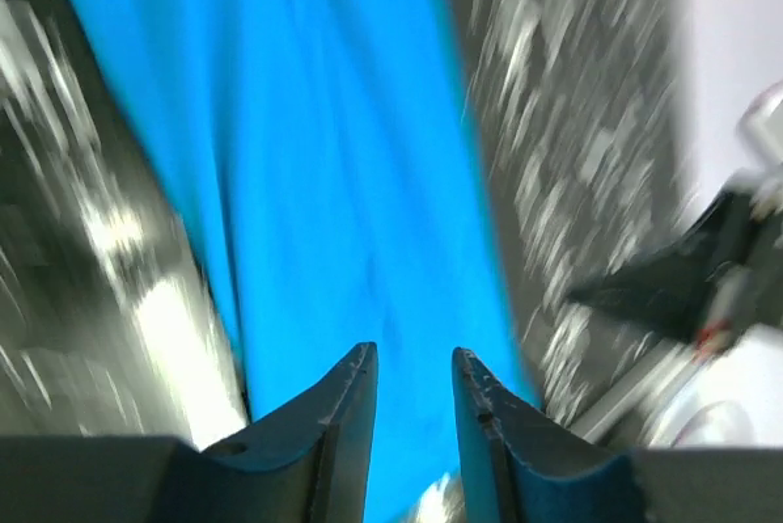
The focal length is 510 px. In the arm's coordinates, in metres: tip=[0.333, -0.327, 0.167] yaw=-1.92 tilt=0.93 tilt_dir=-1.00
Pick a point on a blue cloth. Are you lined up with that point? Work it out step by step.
Blue cloth: pixel (292, 102)
Going straight down, the gripper lands at: (233, 288)
Gap right in the image: about 0.033 m
Gap up in the image: about 0.095 m
Image right, in the arm's axes = (cos(yaw), sin(yaw)) = (cos(-1.92), sin(-1.92)) = (-0.342, -0.940)
Image up, in the arm's axes = (-sin(yaw), cos(yaw)) = (0.940, -0.342)
Move = gap right * image right + gap up * image up = 0.033 * (-0.342, -0.940) + 0.095 * (0.940, -0.342) = (0.078, -0.064) m
Goal = tip + move = (0.333, -0.327) + (0.078, -0.064) = (0.411, -0.391) m
Distance to move = sqrt(0.078^2 + (-0.064)^2) = 0.101 m
Lined up (within 0.02 m)? 0.101 >= 0.02, so no
